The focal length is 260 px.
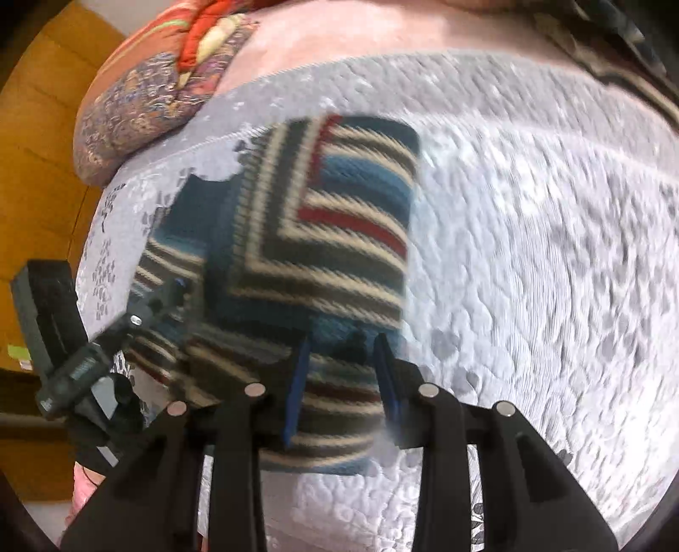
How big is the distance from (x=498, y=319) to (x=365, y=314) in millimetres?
114

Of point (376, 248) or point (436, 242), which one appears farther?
point (436, 242)

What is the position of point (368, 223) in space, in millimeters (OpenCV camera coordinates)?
(18, -34, 158)

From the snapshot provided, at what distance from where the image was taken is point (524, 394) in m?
0.157

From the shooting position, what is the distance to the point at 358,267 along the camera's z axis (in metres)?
0.155

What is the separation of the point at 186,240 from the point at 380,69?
34.0cm

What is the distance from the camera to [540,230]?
17.6cm

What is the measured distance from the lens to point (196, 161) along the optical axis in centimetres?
34.8

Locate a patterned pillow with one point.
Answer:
(136, 106)

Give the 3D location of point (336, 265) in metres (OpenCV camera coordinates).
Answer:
(-0.002, -0.008, 0.153)

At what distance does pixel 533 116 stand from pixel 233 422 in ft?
1.172

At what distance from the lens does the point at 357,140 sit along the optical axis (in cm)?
16.3

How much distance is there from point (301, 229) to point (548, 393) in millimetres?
232

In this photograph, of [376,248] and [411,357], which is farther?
[411,357]

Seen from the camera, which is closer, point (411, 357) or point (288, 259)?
point (288, 259)

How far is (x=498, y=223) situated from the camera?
191 millimetres

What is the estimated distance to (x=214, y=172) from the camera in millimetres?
322

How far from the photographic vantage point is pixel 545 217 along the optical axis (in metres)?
0.175
